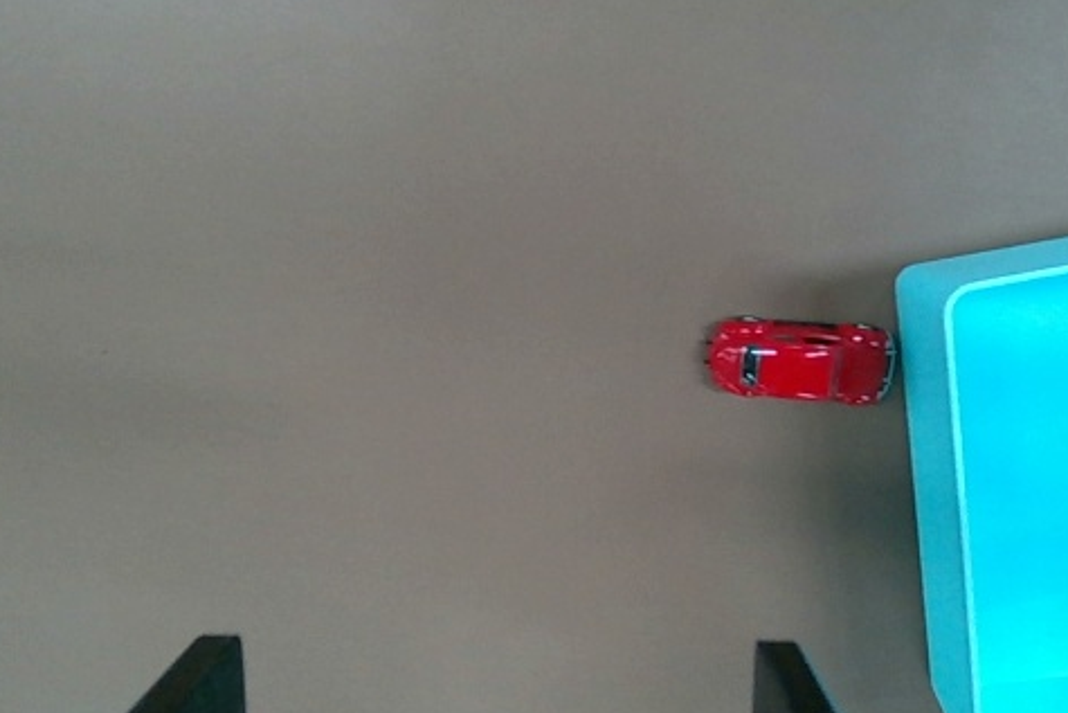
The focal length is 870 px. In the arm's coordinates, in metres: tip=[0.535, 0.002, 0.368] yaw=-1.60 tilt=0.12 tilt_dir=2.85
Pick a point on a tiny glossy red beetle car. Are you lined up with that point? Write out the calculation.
Tiny glossy red beetle car: pixel (788, 360)
Spot straight below the gripper: (559, 299)
Offset right in the picture ~ 0.132 m
Offset up in the picture ~ -0.032 m
Picture right, in the arm's axes = (cos(yaw), sin(yaw)) = (cos(-1.60), sin(-1.60)) = (-0.029, -1.000)
Picture up, in the arm's axes = (-sin(yaw), cos(yaw)) = (1.000, -0.029)
Move = offset right * picture right + offset up * picture up = 0.132 * (-0.029, -1.000) + (-0.032) * (1.000, -0.029) = (-0.036, -0.131) m
New position = tip + move = (0.535, 0.002) + (-0.036, -0.131) = (0.499, -0.129) m
Distance to move = sqrt((-0.036)**2 + (-0.131)**2) = 0.136 m
Lined up (within 0.02 m)? 0.136 >= 0.02, so no
